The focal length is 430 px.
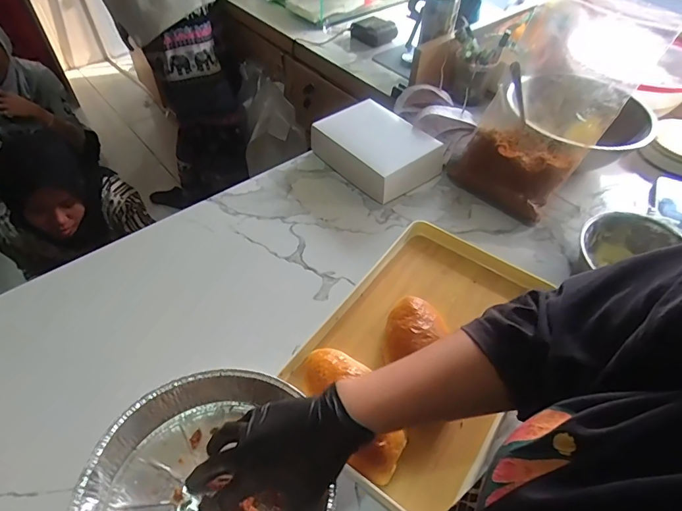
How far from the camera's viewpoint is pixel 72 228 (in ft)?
3.486

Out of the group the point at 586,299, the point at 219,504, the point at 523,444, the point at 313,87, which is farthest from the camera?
the point at 313,87

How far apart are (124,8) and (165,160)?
1655mm

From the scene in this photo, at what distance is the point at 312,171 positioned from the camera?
2.525 feet

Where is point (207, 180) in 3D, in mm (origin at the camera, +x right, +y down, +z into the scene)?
(-491, -278, 1573)

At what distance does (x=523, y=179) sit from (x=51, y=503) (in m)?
0.710

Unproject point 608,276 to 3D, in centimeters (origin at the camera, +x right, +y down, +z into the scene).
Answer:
(19.1, 1.5, 30.5)

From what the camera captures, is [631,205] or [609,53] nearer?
[631,205]

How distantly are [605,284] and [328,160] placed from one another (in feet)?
1.780

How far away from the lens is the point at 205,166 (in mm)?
1532

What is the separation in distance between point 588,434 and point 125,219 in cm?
124.7

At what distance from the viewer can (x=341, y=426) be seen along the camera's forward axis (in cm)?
32.5

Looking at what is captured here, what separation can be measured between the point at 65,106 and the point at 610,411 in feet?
6.292

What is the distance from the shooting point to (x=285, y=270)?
61.5 cm

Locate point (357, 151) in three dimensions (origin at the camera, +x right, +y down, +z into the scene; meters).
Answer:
(0.030, -0.193, 0.791)

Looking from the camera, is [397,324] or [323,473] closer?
[323,473]

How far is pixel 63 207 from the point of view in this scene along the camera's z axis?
1023 mm

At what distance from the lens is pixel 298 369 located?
19.40 inches

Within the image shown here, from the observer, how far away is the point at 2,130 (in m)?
1.581

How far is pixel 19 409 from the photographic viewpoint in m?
0.502

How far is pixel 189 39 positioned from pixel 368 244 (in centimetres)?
92.5

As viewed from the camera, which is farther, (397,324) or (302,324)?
(302,324)

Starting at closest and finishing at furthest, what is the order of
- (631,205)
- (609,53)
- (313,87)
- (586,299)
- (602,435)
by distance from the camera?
(602,435), (586,299), (631,205), (609,53), (313,87)
